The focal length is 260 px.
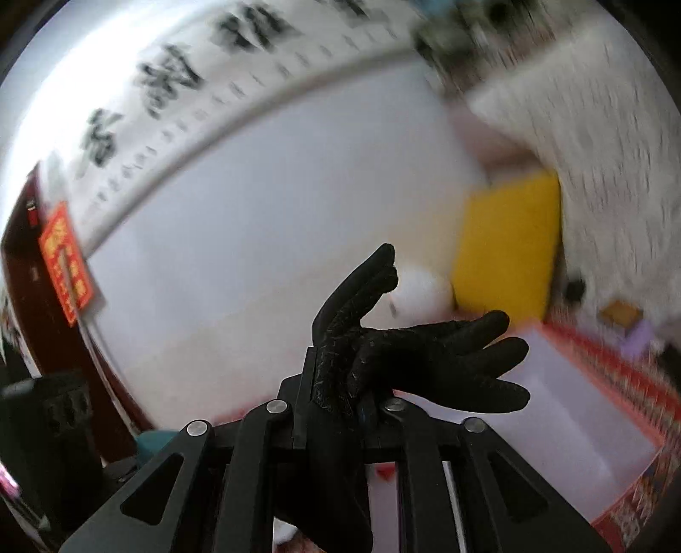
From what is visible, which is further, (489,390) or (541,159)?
(541,159)

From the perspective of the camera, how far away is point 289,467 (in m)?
0.07

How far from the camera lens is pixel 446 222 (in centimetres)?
78.5

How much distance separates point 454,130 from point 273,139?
1.999ft

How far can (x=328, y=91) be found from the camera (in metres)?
0.68

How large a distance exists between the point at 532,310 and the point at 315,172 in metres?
0.70

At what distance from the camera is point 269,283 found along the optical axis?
79.8 cm

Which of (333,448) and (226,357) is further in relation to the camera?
(226,357)

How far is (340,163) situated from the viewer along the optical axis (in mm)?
739

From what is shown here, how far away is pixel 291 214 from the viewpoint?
762 millimetres

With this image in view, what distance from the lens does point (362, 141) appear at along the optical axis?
0.73 meters

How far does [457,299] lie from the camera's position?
2.455ft

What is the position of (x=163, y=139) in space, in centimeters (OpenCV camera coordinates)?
(-61.9, -53.4, 67.6)

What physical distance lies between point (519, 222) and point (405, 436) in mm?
650

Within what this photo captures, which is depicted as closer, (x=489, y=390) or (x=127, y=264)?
(x=489, y=390)

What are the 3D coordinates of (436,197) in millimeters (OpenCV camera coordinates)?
(329, -292, 768)

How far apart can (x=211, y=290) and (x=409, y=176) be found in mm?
738

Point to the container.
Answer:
(566, 421)
